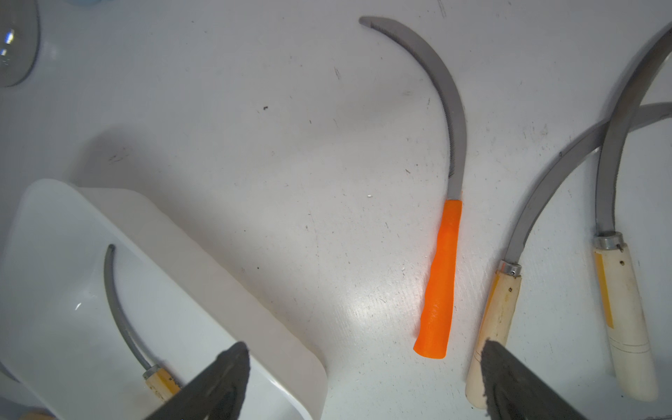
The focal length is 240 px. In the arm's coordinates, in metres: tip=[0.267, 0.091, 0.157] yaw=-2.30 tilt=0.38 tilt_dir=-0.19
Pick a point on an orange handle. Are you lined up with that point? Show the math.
Orange handle: at (430, 346)
Going straight down, the gripper lands at: (379, 251)
Gap right in the picture ≈ 0.050 m
Gap up in the picture ≈ -0.079 m
Picture right, in the arm's axes = (cos(yaw), sin(yaw)) = (cos(-2.30), sin(-2.30)) = (-0.666, -0.746)
Picture up, in the arm's axes = (-sin(yaw), cos(yaw)) = (0.746, -0.666)
Move = gap right × picture right + gap up × picture up = 0.050 × (-0.666, -0.746) + (-0.079) × (0.746, -0.666) = (-0.092, 0.015) m
Goal = tip + move = (0.267, 0.091) + (-0.092, 0.015) = (0.175, 0.106) m
Length of the move = √((-0.092)² + 0.015²) = 0.093 m
Lined up (within 0.02 m)? 0.093 ≥ 0.02, so no
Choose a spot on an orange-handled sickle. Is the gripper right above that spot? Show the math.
Orange-handled sickle: at (437, 312)
Going straight down, the gripper lands at: (379, 251)
Gap right in the picture ≈ 0.055 m
Gap up in the picture ≈ -0.046 m
Picture right, in the arm's axes = (cos(yaw), sin(yaw)) = (cos(-2.30), sin(-2.30)) = (-0.666, -0.746)
Picture up, in the arm's axes = (-sin(yaw), cos(yaw)) = (0.746, -0.666)
Move = gap right × picture right + gap up × picture up = 0.055 × (-0.666, -0.746) + (-0.046) × (0.746, -0.666) = (-0.071, -0.010) m
Goal = tip + move = (0.267, 0.091) + (-0.071, -0.010) = (0.196, 0.081) m
Length of the move = √((-0.071)² + (-0.010)²) = 0.072 m
Lined up (within 0.02 m)? 0.072 ≥ 0.02, so no
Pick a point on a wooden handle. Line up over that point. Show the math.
Wooden handle: at (500, 307)
Going straight down, the gripper lands at: (379, 251)
Gap right in the picture ≈ 0.104 m
Gap up in the picture ≈ -0.036 m
Picture right, in the arm's axes = (cos(yaw), sin(yaw)) = (cos(-2.30), sin(-2.30)) = (-0.666, -0.746)
Picture up, in the arm's axes = (-sin(yaw), cos(yaw)) = (0.746, -0.666)
Move = gap right × picture right + gap up × picture up = 0.104 × (-0.666, -0.746) + (-0.036) × (0.746, -0.666) = (-0.096, -0.054) m
Goal = tip + move = (0.267, 0.091) + (-0.096, -0.054) = (0.171, 0.037) m
Length of the move = √((-0.096)² + (-0.054)²) = 0.110 m
Lined up before the move (within 0.02 m)? 0.110 ≥ 0.02, so no
